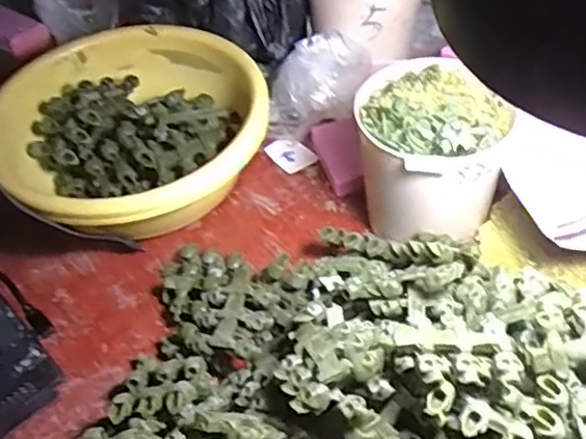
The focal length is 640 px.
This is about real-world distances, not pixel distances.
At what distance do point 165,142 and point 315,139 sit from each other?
14.0 cm

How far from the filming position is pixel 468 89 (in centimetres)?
45.7

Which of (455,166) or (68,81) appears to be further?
(68,81)

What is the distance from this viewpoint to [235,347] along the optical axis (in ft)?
1.405

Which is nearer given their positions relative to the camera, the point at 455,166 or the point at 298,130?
the point at 455,166

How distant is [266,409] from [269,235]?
18.3 centimetres

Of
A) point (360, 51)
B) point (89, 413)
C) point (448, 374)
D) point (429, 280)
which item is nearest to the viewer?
point (448, 374)

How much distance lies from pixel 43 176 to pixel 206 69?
0.174m

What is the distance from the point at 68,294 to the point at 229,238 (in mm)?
133

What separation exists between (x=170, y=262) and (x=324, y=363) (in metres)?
0.221

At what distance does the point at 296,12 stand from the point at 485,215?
0.881 feet

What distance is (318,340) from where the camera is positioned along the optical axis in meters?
0.371

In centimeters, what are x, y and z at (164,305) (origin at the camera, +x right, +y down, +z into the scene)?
(-9.7, 6.5, 49.4)

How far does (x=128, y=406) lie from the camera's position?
0.406 metres

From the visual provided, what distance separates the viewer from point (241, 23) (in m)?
0.608

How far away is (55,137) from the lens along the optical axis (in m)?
0.557

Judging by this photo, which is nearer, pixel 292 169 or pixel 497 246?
pixel 497 246

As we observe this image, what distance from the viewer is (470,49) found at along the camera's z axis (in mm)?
205

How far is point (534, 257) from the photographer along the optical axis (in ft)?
1.497

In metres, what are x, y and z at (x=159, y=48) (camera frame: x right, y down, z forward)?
(-0.123, -0.158, 0.599)

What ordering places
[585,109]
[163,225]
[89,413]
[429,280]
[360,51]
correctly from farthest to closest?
[360,51] → [163,225] → [89,413] → [429,280] → [585,109]

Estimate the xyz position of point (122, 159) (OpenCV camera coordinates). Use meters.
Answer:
(-0.138, -0.049, 0.529)

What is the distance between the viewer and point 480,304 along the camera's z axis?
0.388 m
